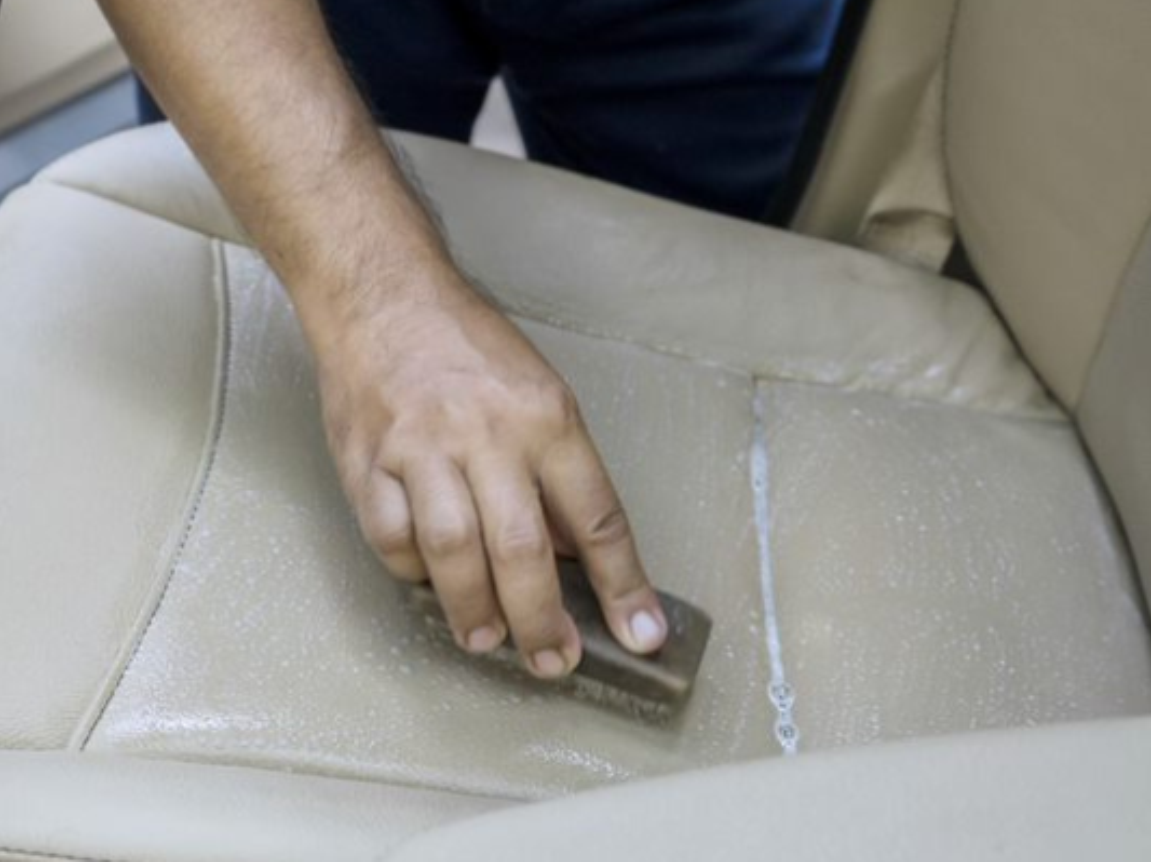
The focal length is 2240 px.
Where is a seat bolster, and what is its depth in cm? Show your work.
Location: (651, 271)
Opposite edges: (59, 163), (1035, 379)
Size in pixels = √((1035 - 59)² + (379 - 163)²) = 1000 px
Physical size ≈ 41.0 cm
Distance from the camera = focal length · physical size / size in pixels = 2240 · 41.0 / 1000 = 91.8 cm
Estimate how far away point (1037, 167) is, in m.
0.848
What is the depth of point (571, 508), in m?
0.741
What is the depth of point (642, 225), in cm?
94.0
